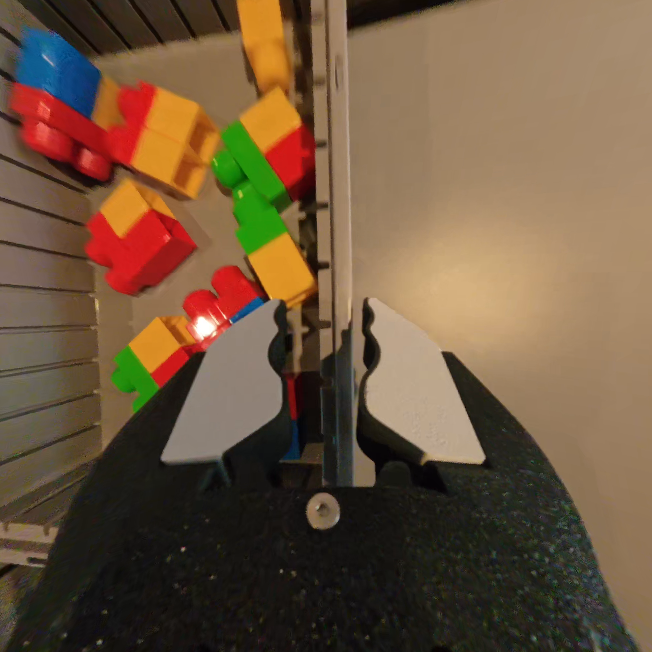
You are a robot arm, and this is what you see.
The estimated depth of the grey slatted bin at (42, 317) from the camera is 225 millimetres.
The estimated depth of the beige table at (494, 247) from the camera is 221 millimetres.
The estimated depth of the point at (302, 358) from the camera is 242 millimetres.
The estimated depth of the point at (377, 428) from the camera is 69 millimetres.
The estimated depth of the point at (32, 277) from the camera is 219 millimetres.
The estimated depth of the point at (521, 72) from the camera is 213 millimetres.
